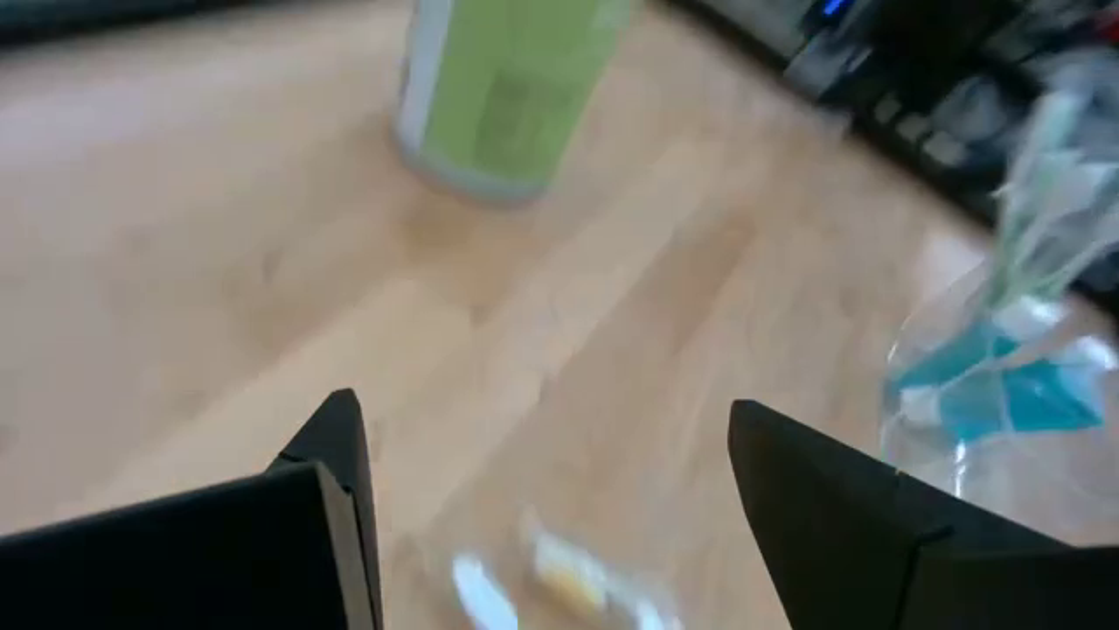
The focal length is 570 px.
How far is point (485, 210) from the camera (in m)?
0.344
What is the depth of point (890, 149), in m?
0.657
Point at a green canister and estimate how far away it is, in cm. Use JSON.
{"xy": [507, 55], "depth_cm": 28.3}
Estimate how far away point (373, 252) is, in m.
0.294
